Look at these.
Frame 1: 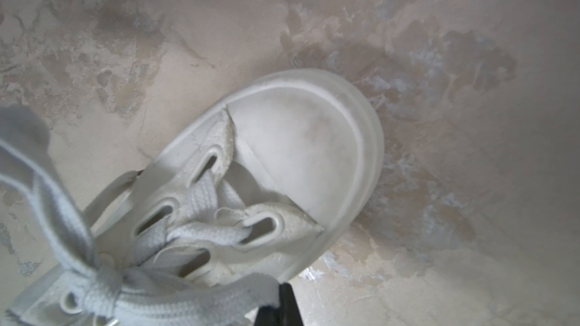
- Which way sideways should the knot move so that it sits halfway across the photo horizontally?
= right
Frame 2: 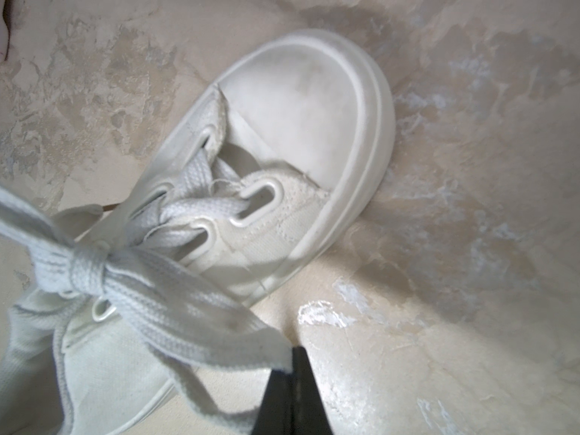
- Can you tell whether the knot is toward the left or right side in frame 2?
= left
